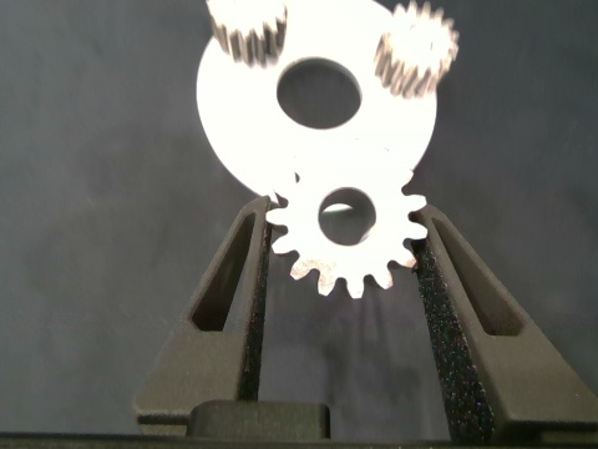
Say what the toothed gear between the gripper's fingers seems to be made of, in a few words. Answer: Possibly metal or plastic
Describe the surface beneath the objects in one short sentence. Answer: The objects are above a plain, dark grey surface.
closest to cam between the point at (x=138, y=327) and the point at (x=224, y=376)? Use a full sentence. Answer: Between the point at (x=138, y=327) and the point at (x=224, y=376), the one closer to the camera is the point at (x=224, y=376).
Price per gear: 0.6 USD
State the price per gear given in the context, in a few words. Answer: 0.6 USD per gear
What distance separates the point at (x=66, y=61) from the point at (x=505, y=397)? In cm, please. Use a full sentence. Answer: Going straight from the point at (x=66, y=61) to the point at (x=505, y=397) covers 26.6 cm.
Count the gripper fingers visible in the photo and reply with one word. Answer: Two
